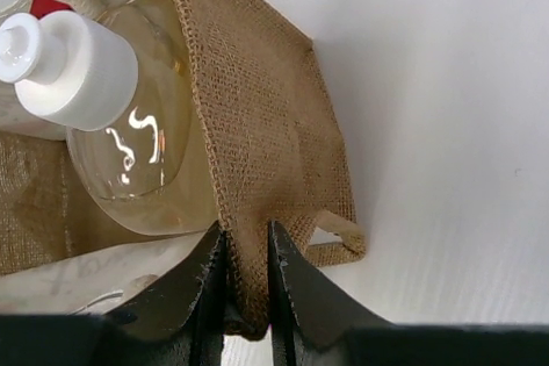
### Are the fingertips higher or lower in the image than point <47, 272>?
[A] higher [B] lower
[A] higher

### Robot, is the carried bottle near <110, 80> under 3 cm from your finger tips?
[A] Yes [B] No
[B] No

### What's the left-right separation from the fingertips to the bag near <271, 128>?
right by 0.8 cm

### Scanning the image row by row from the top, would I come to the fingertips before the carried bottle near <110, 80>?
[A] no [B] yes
[A] no

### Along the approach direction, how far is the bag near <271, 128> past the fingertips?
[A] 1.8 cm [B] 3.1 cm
[B] 3.1 cm

